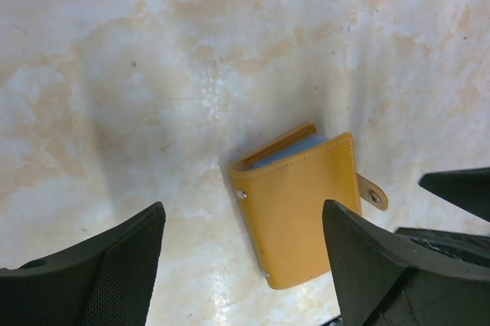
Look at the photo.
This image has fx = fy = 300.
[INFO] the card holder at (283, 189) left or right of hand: Right.
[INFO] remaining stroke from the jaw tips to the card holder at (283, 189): 29 mm.
